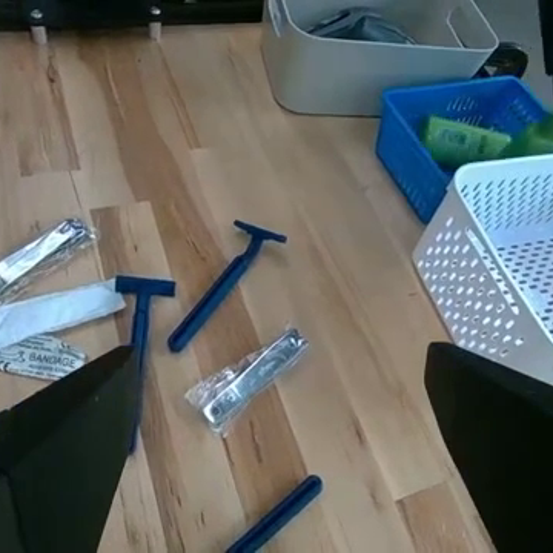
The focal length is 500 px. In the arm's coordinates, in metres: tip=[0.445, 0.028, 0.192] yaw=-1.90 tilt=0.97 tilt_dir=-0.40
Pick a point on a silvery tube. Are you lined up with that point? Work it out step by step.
Silvery tube: at (245, 377)
Going straight down, the gripper lands at: (223, 518)
Gap right in the picture ≈ 0.010 m
Gap up in the picture ≈ 0.079 m
Picture right, in the arm's axes = (cos(yaw), sin(yaw)) = (cos(-1.90), sin(-1.90)) = (-0.323, -0.946)
Picture up, in the arm's axes = (-sin(yaw), cos(yaw)) = (0.946, -0.323)
Move = gap right × picture right + gap up × picture up = 0.010 × (-0.323, -0.946) + 0.079 × (0.946, -0.323) = (0.072, -0.035) m
Goal = tip + move = (0.445, 0.028) + (0.072, -0.035) = (0.517, -0.007) m
Distance to move = √(0.072² + (-0.035)²) = 0.080 m
Lined up (within 0.02 m)? 0.080 ≥ 0.02, so no
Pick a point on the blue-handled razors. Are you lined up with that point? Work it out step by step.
Blue-handled razors: at (140, 332)
Going straight down, the gripper lands at: (223, 518)
Gap right in the picture ≈ -0.056 m
Gap up in the picture ≈ 0.102 m
Picture right, in the arm's axes = (cos(yaw), sin(yaw)) = (cos(-1.90), sin(-1.90)) = (-0.323, -0.946)
Picture up, in the arm's axes = (-sin(yaw), cos(yaw)) = (0.946, -0.323)
Move = gap right × picture right + gap up × picture up = -0.056 × (-0.323, -0.946) + 0.102 × (0.946, -0.323) = (0.115, 0.020) m
Goal = tip + move = (0.445, 0.028) + (0.115, 0.020) = (0.560, 0.048) m
Distance to move = √(0.115² + 0.020²) = 0.117 m
Lined up (within 0.02 m)? 0.117 ≥ 0.02, so no
